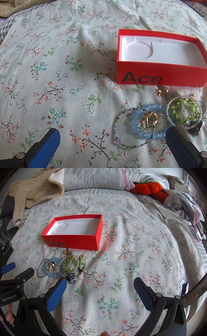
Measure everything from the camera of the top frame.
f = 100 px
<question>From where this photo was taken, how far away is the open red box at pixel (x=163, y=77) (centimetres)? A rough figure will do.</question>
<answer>19 cm</answer>
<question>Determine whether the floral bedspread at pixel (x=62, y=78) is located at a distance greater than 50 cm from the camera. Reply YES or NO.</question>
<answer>NO</answer>
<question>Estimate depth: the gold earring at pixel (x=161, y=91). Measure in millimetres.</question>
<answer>205 mm</answer>
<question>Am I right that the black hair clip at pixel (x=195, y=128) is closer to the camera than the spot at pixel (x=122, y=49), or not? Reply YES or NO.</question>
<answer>YES</answer>
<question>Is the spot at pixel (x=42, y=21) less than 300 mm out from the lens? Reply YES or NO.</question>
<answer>NO</answer>
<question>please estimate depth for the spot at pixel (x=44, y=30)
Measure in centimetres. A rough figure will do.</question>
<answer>36 cm</answer>
